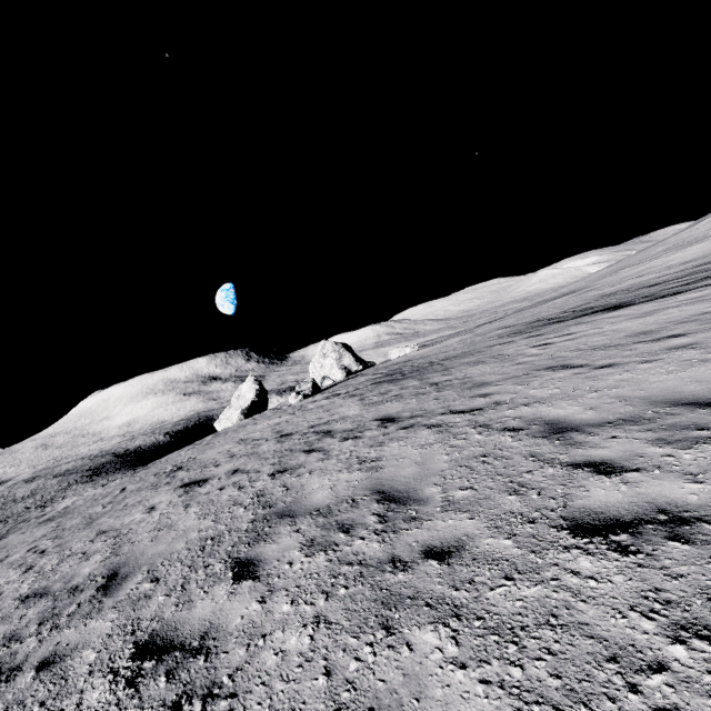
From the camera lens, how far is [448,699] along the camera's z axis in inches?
81.8

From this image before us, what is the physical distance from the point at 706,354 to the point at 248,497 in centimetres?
829

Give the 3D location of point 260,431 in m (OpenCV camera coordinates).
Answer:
(-3.99, 3.20, 14.94)

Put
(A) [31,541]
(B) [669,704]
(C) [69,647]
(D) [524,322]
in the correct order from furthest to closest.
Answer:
(D) [524,322]
(A) [31,541]
(C) [69,647]
(B) [669,704]

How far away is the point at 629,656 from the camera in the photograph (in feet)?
6.53

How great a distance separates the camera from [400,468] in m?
5.46

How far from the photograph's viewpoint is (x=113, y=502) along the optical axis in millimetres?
11148

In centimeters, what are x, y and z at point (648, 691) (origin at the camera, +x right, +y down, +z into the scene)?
(149, 171, 181)

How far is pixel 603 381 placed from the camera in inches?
247

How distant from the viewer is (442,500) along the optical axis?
4.16m

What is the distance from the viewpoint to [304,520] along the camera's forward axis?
4855mm

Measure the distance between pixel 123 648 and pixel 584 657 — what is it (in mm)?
3976

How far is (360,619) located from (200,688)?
1.30 metres

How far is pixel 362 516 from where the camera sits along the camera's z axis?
4.44 metres

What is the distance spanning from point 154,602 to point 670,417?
6.49m

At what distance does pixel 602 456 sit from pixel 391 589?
2.79 m

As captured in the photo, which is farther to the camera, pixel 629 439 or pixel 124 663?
pixel 629 439

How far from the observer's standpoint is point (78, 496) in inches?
683

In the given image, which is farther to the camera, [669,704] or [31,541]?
[31,541]

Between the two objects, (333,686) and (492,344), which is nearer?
(333,686)

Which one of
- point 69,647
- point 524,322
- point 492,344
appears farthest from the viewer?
point 524,322

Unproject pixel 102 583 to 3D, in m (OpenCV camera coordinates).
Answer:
(-3.59, 3.24, 5.04)

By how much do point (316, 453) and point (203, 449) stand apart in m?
10.6
